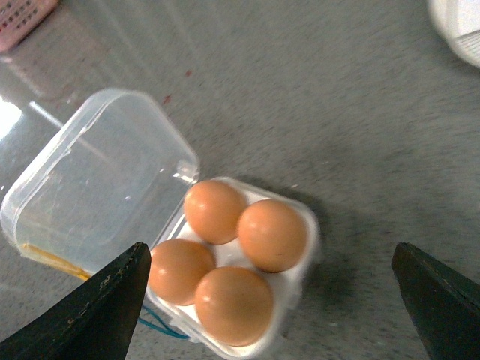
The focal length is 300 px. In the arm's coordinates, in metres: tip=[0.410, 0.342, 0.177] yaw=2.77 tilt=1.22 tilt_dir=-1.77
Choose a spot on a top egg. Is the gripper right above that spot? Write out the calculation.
Top egg: at (214, 206)
Going straight down, the gripper lands at: (326, 321)
Offset right in the picture: about -0.052 m
Offset up in the picture: about 0.064 m
Picture right, in the arm's axes = (cos(yaw), sin(yaw)) = (cos(2.77), sin(2.77)) = (-0.932, 0.363)
Picture up, in the arm's axes = (-sin(yaw), cos(yaw)) = (-0.363, -0.932)
Move = offset right * picture right + offset up * picture up = -0.052 * (-0.932, 0.363) + 0.064 * (-0.363, -0.932) = (0.025, -0.079) m
Goal = tip + move = (0.410, 0.342) + (0.025, -0.079) = (0.435, 0.263) m
Distance to move = sqrt(0.025^2 + (-0.079)^2) = 0.083 m
Lined up (within 0.02 m)? 0.083 >= 0.02, so no
